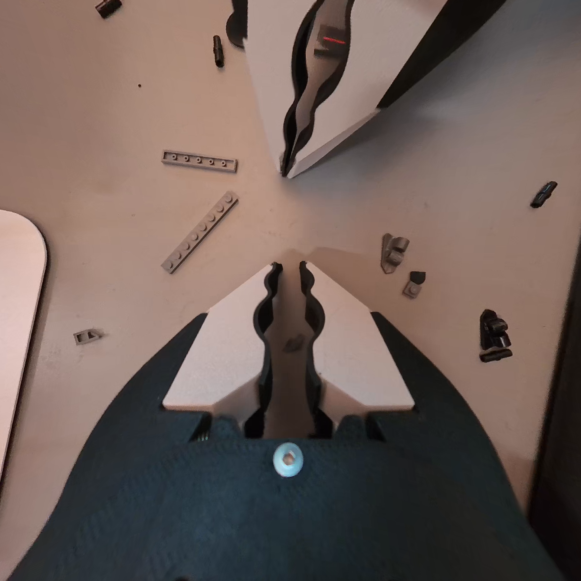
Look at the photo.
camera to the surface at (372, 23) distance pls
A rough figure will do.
It's roughly 3 inches from the lens.

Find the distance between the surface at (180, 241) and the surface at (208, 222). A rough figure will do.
Roughly 1 inch in a straight line.

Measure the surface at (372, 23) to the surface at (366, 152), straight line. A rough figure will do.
Close to 3 inches.

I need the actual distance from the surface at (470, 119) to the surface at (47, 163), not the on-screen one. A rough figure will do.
About 11 inches, straight-line.

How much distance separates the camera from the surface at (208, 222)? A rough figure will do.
The surface at (208, 222) sits about 6 inches away.

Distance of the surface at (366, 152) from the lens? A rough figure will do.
The depth is 6 inches.

